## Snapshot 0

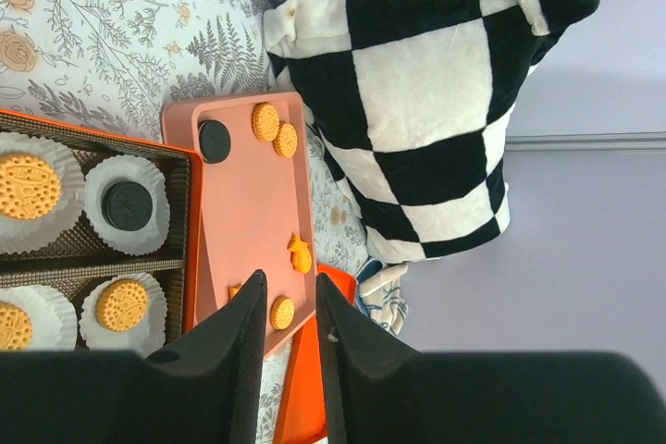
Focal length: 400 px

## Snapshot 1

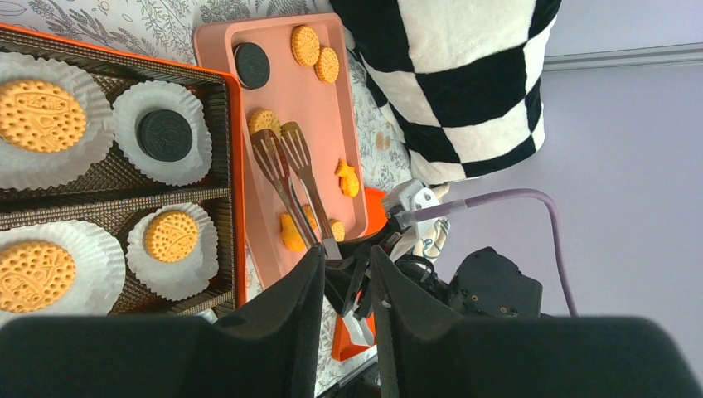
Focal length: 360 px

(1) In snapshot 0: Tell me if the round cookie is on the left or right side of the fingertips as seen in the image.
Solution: Left
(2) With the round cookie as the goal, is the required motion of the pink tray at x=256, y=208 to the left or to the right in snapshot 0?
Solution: Left
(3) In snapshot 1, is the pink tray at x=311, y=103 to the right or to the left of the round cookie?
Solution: Right
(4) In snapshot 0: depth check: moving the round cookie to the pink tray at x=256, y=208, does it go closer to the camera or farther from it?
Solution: Farther
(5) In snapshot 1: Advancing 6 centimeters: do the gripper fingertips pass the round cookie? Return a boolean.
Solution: False
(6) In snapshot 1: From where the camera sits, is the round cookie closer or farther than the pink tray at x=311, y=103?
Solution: Closer
